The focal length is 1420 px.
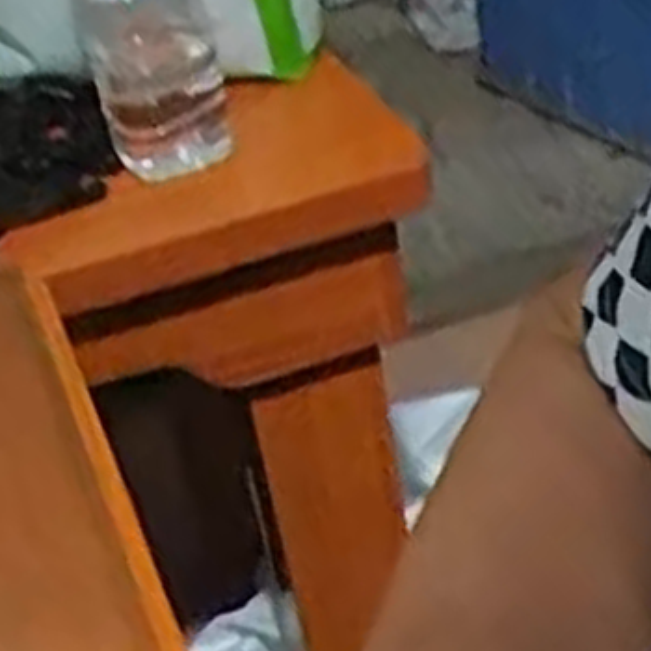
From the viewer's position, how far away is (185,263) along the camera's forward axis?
2.366 feet

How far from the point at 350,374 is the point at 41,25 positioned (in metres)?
0.29

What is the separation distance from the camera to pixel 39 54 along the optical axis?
2.988 ft

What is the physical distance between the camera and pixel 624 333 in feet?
1.16

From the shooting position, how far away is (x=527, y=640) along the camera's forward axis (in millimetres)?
329

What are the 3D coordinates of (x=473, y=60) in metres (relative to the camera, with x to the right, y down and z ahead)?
(0.283, -0.505, 2.708)

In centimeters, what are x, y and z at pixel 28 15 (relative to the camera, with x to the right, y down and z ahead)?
(-17.8, -18.7, 87.6)

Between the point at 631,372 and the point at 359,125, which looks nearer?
the point at 631,372

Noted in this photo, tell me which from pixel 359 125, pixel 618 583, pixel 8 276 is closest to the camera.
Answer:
pixel 618 583

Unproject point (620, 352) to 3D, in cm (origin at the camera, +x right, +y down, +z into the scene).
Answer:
(7.5, 0.7, 35.5)

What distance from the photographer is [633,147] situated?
7.665 ft

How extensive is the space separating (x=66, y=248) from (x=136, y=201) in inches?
2.06

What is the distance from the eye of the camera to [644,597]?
14.03 inches

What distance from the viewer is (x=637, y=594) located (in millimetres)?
355

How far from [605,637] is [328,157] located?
611 mm

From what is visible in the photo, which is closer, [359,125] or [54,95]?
[54,95]

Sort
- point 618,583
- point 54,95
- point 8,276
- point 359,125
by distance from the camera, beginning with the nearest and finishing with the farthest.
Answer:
point 618,583, point 8,276, point 54,95, point 359,125

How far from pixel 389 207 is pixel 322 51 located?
0.639ft

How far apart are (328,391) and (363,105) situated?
21.8 cm

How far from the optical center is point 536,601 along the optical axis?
338 millimetres

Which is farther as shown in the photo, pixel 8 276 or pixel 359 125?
pixel 359 125

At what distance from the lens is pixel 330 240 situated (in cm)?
74.3

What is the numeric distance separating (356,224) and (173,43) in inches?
5.28
